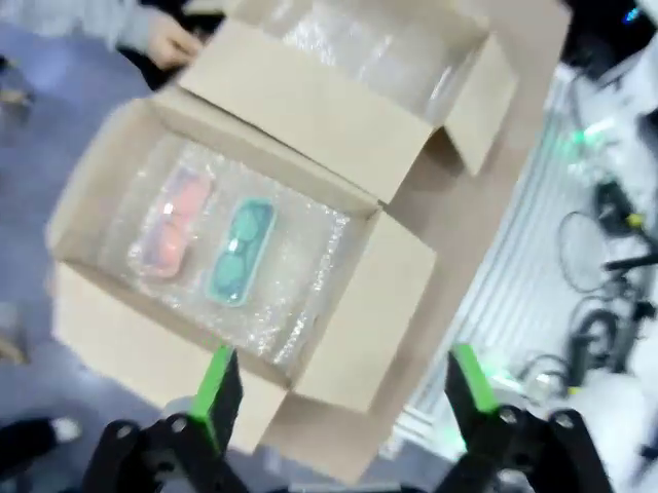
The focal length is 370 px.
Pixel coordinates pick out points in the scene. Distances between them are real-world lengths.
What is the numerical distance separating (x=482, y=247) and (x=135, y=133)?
56.4 centimetres

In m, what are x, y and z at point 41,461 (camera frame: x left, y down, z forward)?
(1.413, 1.031, 1.213)

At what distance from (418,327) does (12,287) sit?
1.79 m

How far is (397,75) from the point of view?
578 millimetres

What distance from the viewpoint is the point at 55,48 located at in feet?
4.61

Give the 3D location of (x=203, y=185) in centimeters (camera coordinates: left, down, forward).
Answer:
(18.7, -9.9, 52.7)

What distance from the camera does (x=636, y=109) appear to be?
62.6cm

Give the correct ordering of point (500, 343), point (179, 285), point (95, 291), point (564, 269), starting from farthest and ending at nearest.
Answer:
point (564, 269)
point (500, 343)
point (179, 285)
point (95, 291)

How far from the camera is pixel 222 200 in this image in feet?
1.74

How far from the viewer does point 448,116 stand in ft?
1.55

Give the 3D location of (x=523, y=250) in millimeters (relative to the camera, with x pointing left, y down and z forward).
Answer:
(-424, -5, 735)

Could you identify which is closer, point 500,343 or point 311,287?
point 311,287

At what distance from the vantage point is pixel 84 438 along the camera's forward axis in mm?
1272

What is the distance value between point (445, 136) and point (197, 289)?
0.46 m

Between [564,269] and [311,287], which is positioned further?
[564,269]

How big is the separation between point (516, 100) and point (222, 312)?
64.8 cm

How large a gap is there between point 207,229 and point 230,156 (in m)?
0.11

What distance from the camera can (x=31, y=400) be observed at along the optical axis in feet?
4.11

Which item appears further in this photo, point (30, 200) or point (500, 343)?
point (30, 200)

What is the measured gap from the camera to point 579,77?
32.84 inches

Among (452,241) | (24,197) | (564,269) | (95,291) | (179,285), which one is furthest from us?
(24,197)

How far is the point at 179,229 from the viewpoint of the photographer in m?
0.52

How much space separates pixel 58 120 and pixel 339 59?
5.163ft
